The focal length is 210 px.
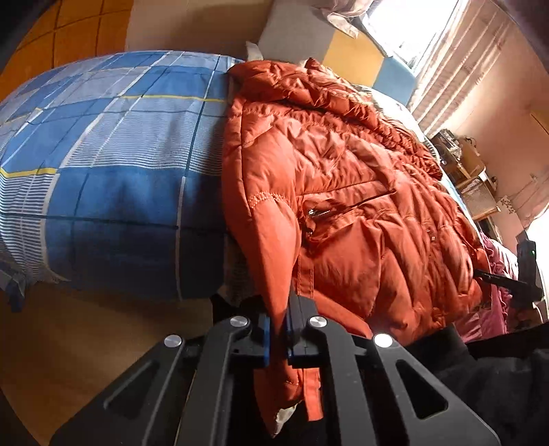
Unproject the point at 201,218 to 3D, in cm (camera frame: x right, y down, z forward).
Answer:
(-4.6, -0.8, 13.0)

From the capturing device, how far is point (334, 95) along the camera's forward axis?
0.225 meters

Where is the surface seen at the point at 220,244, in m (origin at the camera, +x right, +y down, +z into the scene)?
(-0.033, 0.009, 0.130)

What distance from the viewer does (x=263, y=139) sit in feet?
0.509

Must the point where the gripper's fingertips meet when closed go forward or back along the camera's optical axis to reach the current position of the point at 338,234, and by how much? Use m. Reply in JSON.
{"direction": "forward", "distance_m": 0.025}

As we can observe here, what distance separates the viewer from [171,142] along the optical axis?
158 millimetres

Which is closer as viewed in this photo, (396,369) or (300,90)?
(396,369)

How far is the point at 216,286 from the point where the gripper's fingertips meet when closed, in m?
0.037

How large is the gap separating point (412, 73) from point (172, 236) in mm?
1755

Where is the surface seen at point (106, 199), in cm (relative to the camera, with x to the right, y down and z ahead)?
(-11.4, -2.1, 11.1)

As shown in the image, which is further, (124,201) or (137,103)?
(137,103)

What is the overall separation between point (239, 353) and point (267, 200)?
0.269 feet

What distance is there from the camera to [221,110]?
0.689 ft

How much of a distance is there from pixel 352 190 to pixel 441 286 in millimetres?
143

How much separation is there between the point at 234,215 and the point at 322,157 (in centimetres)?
12.5

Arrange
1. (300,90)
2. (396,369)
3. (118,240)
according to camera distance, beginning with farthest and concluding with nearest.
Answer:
(300,90), (118,240), (396,369)

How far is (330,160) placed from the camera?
0.202 metres

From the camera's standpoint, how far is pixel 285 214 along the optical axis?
0.122m

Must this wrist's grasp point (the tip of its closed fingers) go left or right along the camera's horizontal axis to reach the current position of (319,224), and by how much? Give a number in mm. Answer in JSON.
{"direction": "right", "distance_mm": 36}

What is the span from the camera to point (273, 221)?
11.2 cm

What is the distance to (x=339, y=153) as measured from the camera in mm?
213

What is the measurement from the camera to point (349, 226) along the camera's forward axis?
0.161m

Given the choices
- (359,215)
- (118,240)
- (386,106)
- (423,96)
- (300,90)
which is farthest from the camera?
(423,96)

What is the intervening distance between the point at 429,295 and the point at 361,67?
1305mm

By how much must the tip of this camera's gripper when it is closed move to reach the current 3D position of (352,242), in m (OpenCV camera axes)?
(0.060, -0.026, 0.023)

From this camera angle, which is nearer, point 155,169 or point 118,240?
point 118,240

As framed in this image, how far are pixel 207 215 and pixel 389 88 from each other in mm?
1496
